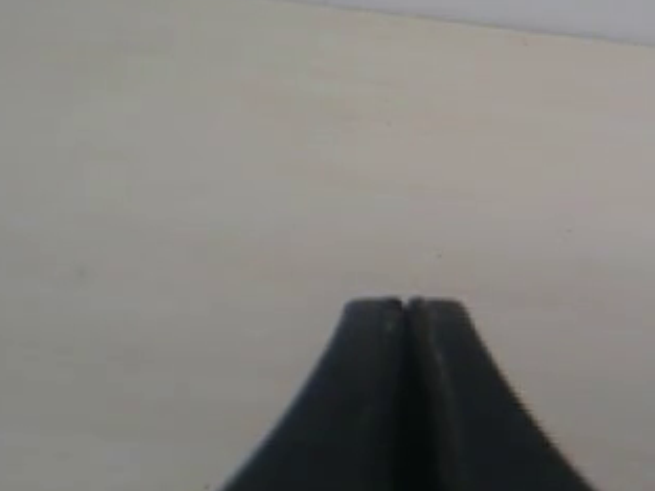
Please tell me the depth of the surface at (599, 128) as seen from the camera. In centimeters, please. 59.0
camera to the surface at (88, 381) distance pls
In centimeters, please. 41.1
what is distance of the surface at (593, 136) to the camera
In centimeters, please. 58.0
Given 31 centimetres, is the surface at (453, 128) nearer the camera than that? no
what's the real distance the surface at (637, 207) to the surface at (350, 209)
In centimeters, please. 14.9
From this vantage point, how far off is the surface at (350, 209) in centimeters? 50.9
